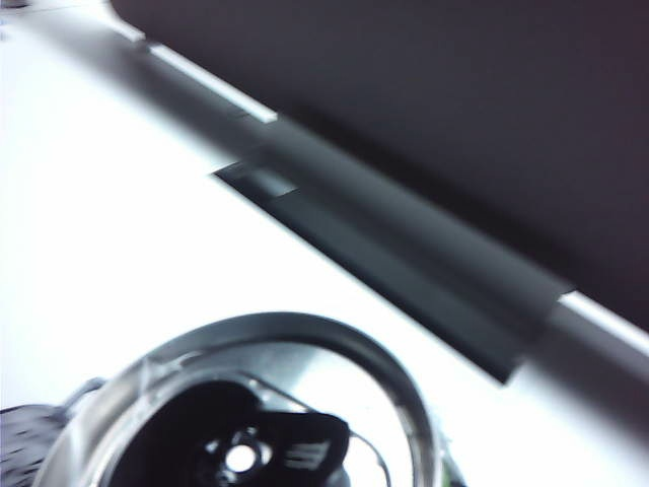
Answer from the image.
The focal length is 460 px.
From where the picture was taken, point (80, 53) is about 26.8 in away.
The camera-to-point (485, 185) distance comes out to 17.0 in.
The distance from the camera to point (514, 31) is 14.1 in.
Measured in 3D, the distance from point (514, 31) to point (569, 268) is 8.2 in.
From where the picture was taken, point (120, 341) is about 13.9 in away.
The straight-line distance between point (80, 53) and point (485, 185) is 24.0 in.
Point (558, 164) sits 15.0 in from the camera.
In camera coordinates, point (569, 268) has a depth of 16.4 in.
